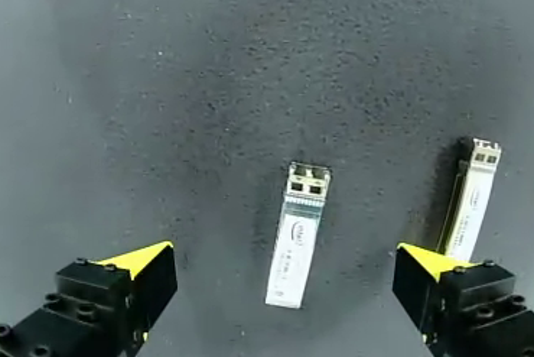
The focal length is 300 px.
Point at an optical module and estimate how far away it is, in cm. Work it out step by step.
Position in the image: (298, 234)
Opposite edges: (277, 232), (315, 240)
Span in the image = sqrt((315 - 277)^2 + (240 - 232)^2) = 39 px
Real span: about 1.4 cm
Distance = focal length * real span / span in the image = 300 * 1.4 / 39 = 10.8 cm
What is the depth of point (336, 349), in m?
0.11
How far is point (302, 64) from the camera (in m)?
0.11
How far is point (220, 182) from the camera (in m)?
0.11
